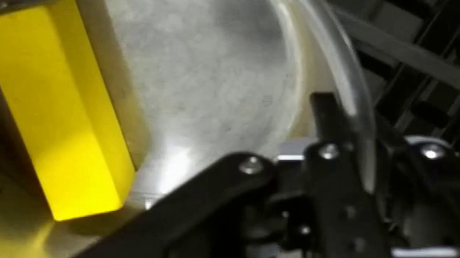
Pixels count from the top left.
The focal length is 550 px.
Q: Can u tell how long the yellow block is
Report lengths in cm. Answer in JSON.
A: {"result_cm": 8.4}
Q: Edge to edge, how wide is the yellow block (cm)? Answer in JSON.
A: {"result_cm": 3.6}
